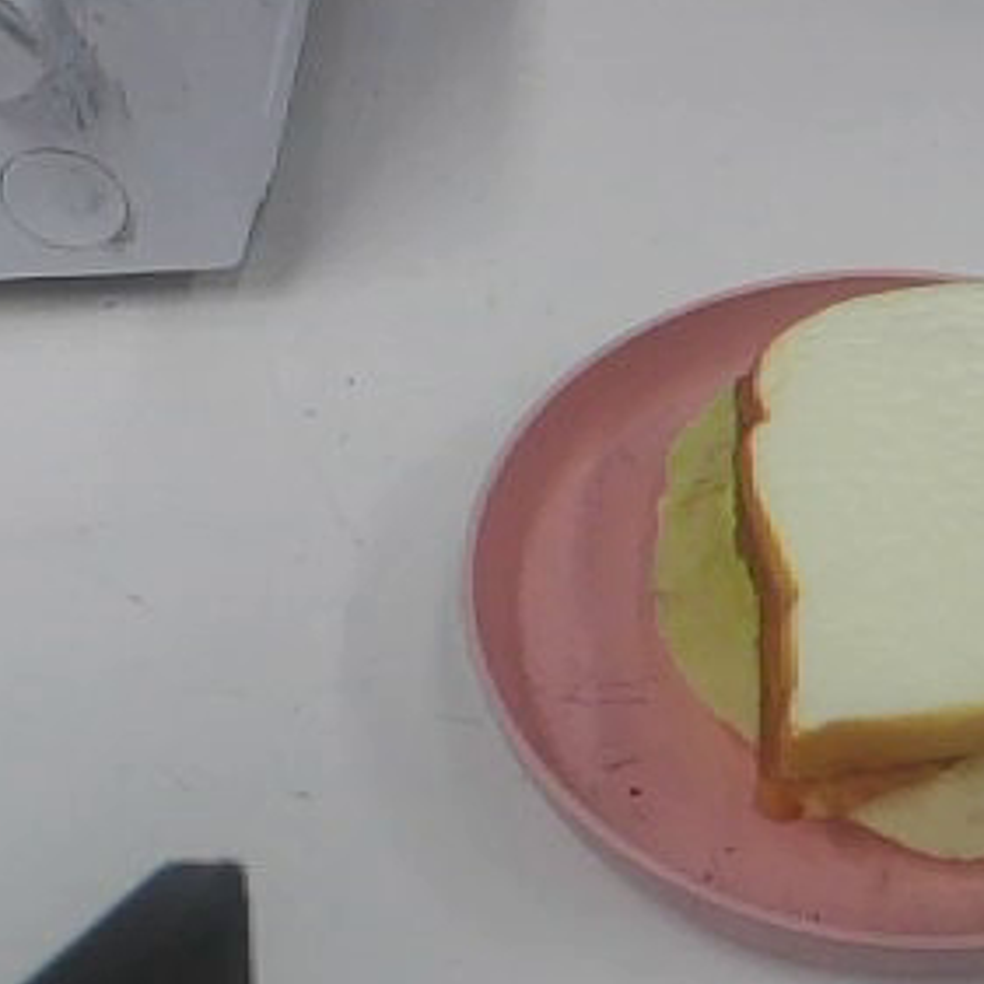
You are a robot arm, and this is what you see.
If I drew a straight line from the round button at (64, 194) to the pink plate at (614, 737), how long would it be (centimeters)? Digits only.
23.3
